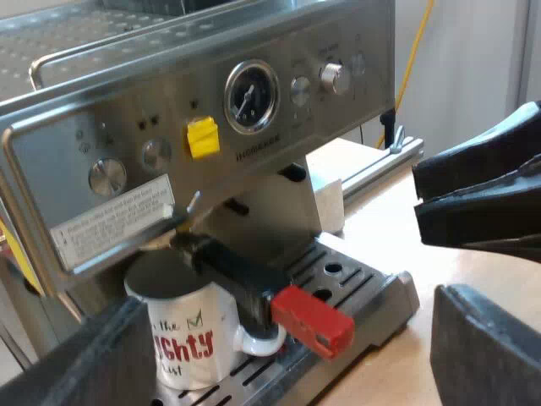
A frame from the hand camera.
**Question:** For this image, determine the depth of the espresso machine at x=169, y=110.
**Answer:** Approximately 27.7cm

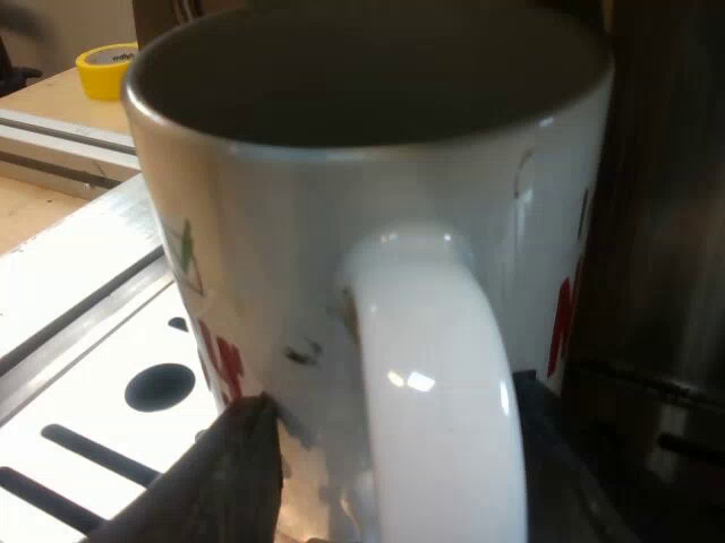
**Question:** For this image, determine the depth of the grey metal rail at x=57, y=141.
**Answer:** Approximately 40.9cm

